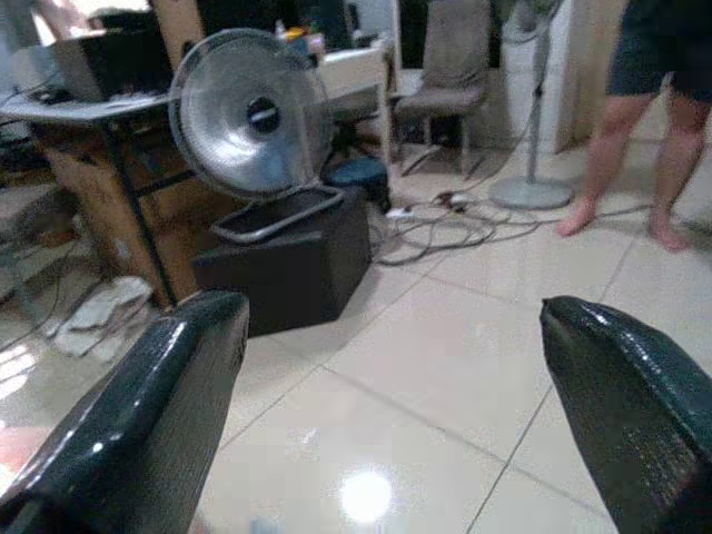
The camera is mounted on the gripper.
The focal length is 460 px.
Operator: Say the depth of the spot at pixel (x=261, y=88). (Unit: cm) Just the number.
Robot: 118.7
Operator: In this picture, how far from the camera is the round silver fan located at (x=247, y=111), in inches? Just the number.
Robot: 45.9
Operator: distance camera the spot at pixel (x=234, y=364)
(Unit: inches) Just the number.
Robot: 3.9
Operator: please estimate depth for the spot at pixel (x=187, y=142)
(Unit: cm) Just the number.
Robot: 111.3
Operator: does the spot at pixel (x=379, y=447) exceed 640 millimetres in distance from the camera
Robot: Yes
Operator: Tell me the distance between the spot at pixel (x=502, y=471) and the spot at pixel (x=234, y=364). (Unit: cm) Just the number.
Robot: 95.0
